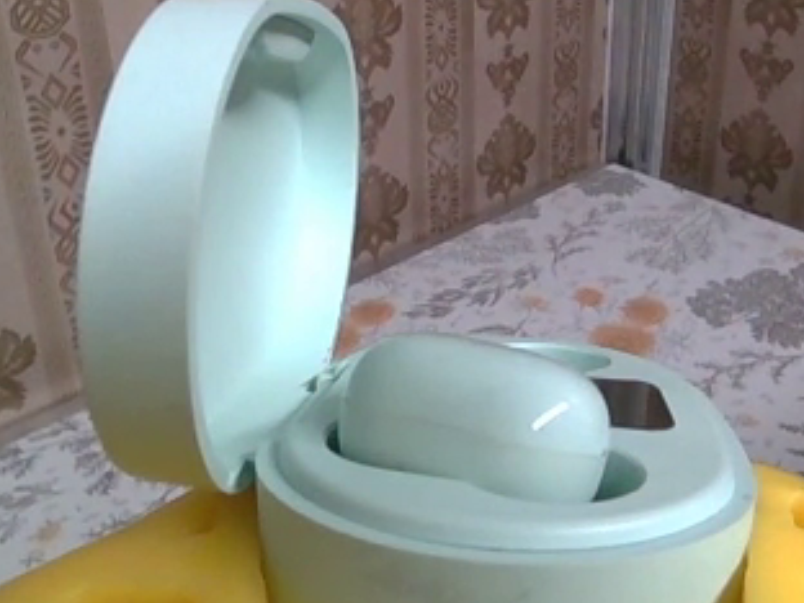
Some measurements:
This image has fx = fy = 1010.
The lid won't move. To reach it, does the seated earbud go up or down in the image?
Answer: up
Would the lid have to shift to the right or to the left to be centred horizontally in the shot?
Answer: right
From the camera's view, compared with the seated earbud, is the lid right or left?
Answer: left
